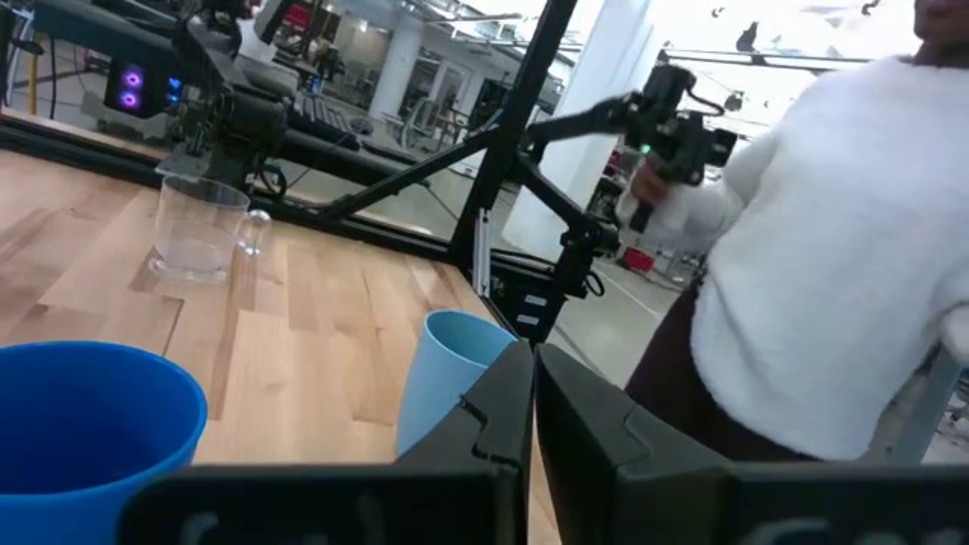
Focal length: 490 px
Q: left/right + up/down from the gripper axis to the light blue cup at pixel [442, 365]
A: left 0.041 metres, down 0.110 metres
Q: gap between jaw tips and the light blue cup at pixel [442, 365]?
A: 0.222 metres
